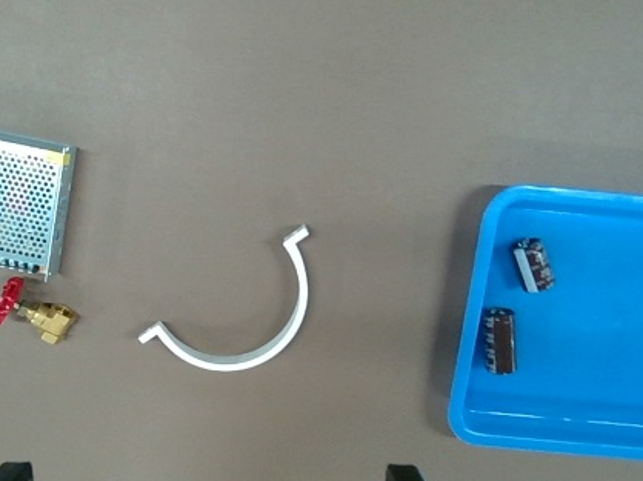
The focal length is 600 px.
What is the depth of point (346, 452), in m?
0.638
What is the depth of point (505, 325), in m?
0.578
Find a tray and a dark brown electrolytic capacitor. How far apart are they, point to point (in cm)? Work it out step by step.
Tray: at (613, 380), depth ~ 61.2 cm
Dark brown electrolytic capacitor: at (499, 320), depth ~ 58.0 cm
Difference across the image ~ 14.8 cm
Depth difference = 61.2 - 58.0 = 3.2 cm
Total distance = sqrt(difference across the image**2 + depth difference**2) = sqrt(14.8**2 + 3.2**2) = 15.1 cm
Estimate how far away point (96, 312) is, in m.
0.612
